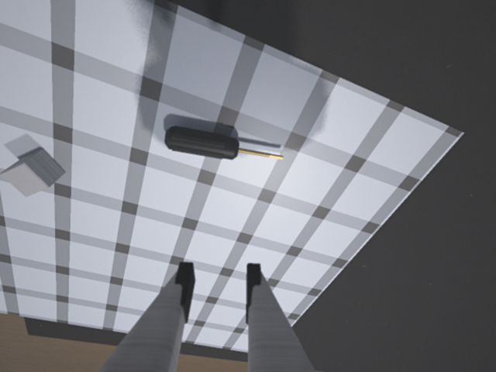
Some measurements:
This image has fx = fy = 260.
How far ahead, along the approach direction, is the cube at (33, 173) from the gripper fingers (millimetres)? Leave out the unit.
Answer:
95
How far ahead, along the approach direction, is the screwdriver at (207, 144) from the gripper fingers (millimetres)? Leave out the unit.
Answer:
103
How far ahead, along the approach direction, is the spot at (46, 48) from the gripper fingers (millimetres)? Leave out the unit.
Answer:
118
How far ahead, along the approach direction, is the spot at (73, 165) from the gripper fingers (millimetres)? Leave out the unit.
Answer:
117
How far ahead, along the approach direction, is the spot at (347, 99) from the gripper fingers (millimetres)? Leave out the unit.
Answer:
122
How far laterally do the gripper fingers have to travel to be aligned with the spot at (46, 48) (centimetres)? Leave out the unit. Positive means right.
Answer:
-11.3
